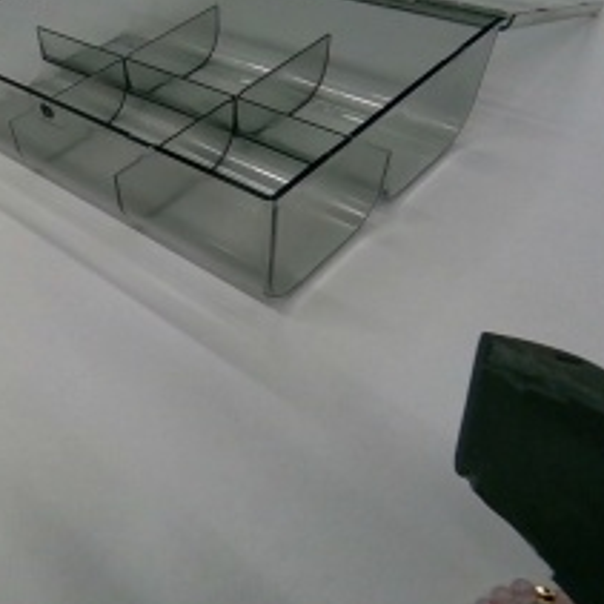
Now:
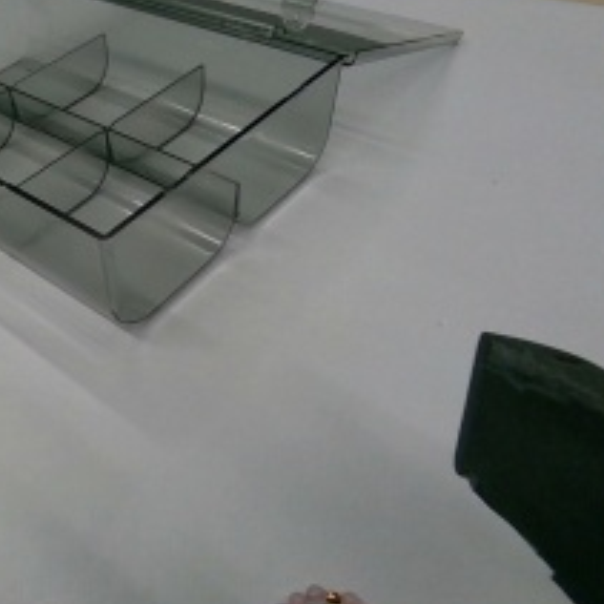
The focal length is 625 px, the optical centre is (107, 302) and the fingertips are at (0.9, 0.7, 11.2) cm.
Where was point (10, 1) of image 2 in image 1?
out of view
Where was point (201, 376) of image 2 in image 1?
[356, 354]
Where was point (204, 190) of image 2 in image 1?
[349, 159]
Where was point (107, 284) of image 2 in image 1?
[271, 249]
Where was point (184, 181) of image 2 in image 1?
[344, 145]
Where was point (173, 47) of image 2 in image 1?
[289, 21]
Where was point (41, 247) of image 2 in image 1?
[171, 217]
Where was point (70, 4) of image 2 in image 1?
out of view
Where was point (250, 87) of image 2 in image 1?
[375, 60]
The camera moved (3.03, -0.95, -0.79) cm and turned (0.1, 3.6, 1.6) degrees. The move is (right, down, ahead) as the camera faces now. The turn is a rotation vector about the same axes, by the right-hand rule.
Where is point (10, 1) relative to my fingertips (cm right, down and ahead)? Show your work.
In image 1: out of view, so can't triangulate
Depth by eye: about 31.5 cm
Right of the camera: about -5.0 cm
Down from the camera: about -15.3 cm
From the fingertips = (right, down, depth) - fingertips = (-5.0, -15.3, 31.5) - (0.9, 0.7, 11.2) = (-5.9, -16.0, 20.3) cm
If I closed now, would that point be between the fingertips? no
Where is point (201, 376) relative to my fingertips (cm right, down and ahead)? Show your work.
In image 1: (356, 354)
Lens distortion: small
Corrected for the turn = (356, 354) rotated by (-0.1, -3.6, -1.6) degrees = (313, 348)
Disparity in x = 313 - 201 = 112 px
Pixels from centre = 313 - 107 = 206 px
Depth = (focal length * move right - pixels from centre * move ahead) / disparity = (625 * 3.03 - 206 * (-0.79)) / 112 = (1893.75 - (-162.74)) / 112 = 2056.49 / 112 = 18.4 cm
Right of the camera = (x - centre x) * depth / focal length = (201 - 107) * 18.4 / 625 = 2.8 cm
Down from the camera = (y - centre y) * depth / focal length = (376 - 302) * 18.4 / 625 = 2.2 cm
From the fingertips = (right, down, depth) - fingertips = (2.8, 2.2, 18.4) - (0.9, 0.7, 11.2) = (1.9, 1.5, 7.2) cm
If I closed now, would that point be between the fingertips? no
